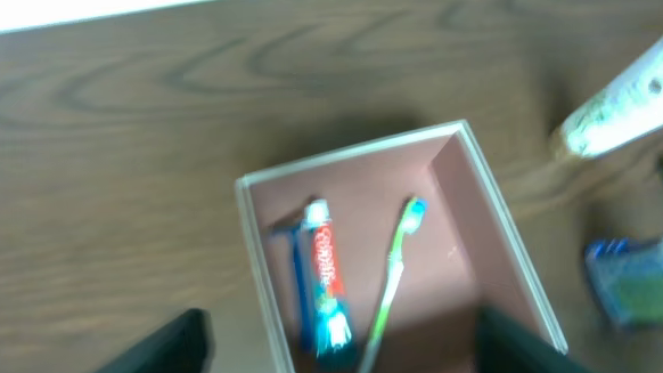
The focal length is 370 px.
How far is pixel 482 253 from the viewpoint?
33.3 centimetres

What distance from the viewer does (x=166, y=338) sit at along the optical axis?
7.9 centimetres

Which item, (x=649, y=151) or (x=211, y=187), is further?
(x=649, y=151)

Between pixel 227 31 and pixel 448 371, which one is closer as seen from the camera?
pixel 448 371

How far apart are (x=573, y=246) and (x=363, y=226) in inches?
8.66

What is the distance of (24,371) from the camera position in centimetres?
31.0

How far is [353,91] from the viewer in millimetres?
424

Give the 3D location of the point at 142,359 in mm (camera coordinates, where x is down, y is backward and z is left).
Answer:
(33, -70, 36)

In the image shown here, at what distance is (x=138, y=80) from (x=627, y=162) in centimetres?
55.7

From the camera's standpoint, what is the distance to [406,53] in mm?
446

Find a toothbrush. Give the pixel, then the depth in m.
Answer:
(392, 286), 0.350 m

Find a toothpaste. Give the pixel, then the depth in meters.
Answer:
[324,273], 0.334 meters

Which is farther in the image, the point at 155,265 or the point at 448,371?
the point at 155,265

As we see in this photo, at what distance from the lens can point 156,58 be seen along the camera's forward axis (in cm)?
42.3

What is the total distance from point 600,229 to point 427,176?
19.2 cm

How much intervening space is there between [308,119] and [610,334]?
0.371 metres

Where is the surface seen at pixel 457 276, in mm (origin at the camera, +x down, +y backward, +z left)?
(88, -358, -123)

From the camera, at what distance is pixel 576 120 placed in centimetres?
36.9

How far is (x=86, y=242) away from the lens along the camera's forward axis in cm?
34.9
